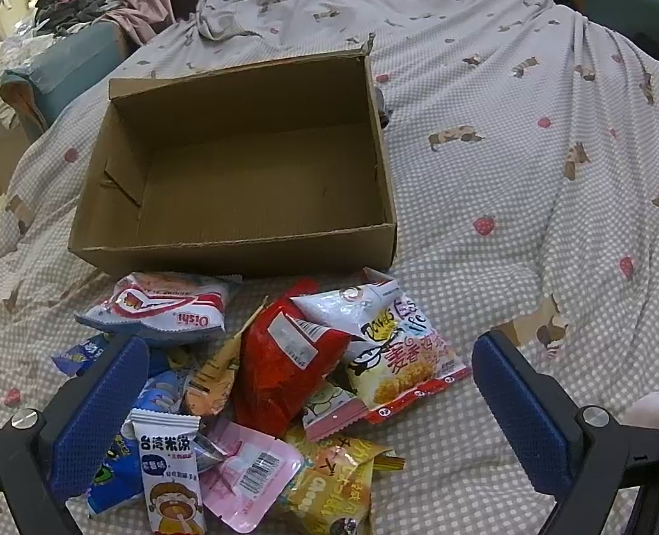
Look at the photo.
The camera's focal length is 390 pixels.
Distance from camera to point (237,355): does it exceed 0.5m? Nope.
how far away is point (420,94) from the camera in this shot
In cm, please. Approx. 55.4cm.
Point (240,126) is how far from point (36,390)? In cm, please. Approx. 35.6cm.
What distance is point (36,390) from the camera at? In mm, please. Approx. 280mm.
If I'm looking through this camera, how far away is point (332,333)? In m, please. Approx. 0.214m.
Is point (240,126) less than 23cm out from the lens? Nope.
